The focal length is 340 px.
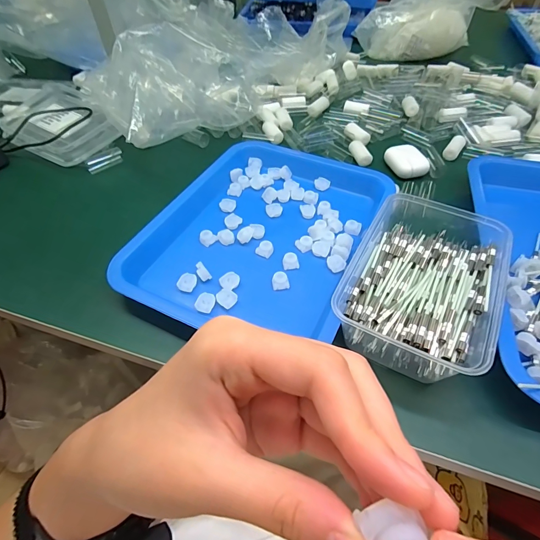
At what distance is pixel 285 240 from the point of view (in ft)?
1.26

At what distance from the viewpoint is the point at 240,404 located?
136 mm

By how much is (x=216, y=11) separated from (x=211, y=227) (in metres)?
0.67

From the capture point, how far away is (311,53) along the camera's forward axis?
1.965 ft

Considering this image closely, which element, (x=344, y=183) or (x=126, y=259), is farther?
(x=344, y=183)

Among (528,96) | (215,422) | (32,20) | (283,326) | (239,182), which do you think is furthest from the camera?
(32,20)

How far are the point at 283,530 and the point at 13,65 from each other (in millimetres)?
966

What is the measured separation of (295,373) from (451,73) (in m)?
0.70

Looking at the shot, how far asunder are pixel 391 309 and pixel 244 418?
190mm

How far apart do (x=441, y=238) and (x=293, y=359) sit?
28.4 cm

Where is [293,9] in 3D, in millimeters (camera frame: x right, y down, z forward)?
(56, -628, 829)

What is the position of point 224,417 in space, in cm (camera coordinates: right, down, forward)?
(-1.6, 5.2, 11.8)

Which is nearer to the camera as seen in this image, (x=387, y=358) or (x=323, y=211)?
(x=387, y=358)

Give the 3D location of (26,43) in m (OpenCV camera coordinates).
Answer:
(-0.463, -0.432, 0.663)

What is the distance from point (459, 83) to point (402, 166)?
0.33 m

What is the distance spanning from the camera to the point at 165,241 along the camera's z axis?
377 millimetres

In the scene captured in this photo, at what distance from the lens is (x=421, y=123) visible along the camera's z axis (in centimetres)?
54.0

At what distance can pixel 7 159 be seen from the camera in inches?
19.76

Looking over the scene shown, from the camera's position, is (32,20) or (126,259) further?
(32,20)

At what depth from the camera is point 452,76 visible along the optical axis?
1.987 ft

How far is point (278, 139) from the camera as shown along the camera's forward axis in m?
0.51

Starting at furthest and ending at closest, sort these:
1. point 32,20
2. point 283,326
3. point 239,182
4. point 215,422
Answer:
point 32,20 > point 239,182 > point 283,326 > point 215,422

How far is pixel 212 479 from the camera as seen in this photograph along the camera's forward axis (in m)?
0.10
